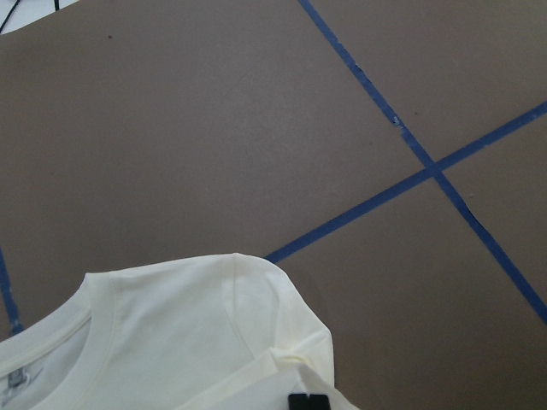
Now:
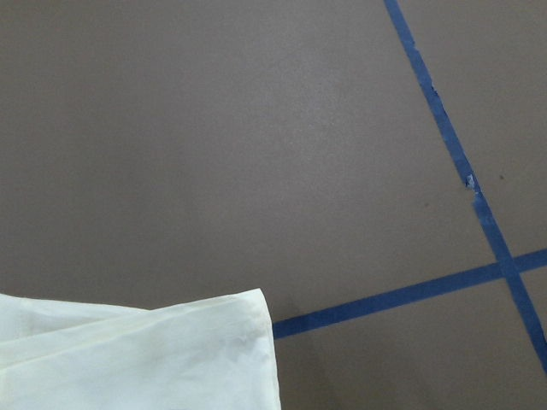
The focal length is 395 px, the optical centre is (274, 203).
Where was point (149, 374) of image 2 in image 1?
[211, 294]
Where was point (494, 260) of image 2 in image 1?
[423, 167]
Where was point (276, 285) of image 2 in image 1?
[282, 219]
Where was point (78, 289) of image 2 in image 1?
[145, 256]
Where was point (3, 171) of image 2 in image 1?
[68, 192]
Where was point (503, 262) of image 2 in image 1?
[429, 167]
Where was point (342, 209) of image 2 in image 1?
[314, 160]
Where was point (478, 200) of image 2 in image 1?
[404, 131]
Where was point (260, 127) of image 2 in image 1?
[244, 120]
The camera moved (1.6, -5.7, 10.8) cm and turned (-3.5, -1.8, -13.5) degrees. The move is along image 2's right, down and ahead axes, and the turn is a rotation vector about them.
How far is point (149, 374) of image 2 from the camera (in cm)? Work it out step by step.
In image 1: (211, 294)
Lens distortion: small
With the camera's turn undone = (211, 294) rotated by (3.5, 1.8, 13.5) degrees = (208, 253)
Shift in y = 253 − 374 = -121 px
Pixels from centre = 253 − 203 = 50 px
Depth = (focal length × move down − pixels from centre × move ahead) / shift = (395 × (-5.7) − 50 × 10.8) / (-121) = (-2251.5 − 540) / (-121) = -2791.5 / (-121) = 23.1 cm
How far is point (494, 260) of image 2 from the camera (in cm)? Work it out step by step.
In image 1: (423, 167)
Lens distortion: small
With the camera's turn undone = (423, 167) rotated by (3.5, 1.8, 13.5) degrees = (445, 180)
Shift in y = 180 − 260 = -80 px
Pixels from centre = 180 − 203 = -23 px
Depth = (focal length × move down − pixels from centre × move ahead) / shift = (395 × (-5.7) − (-23) × 10.8) / (-80) = (-2251.5 − (-248.4)) / (-80) = -2003.1 / (-80) = 25.0 cm
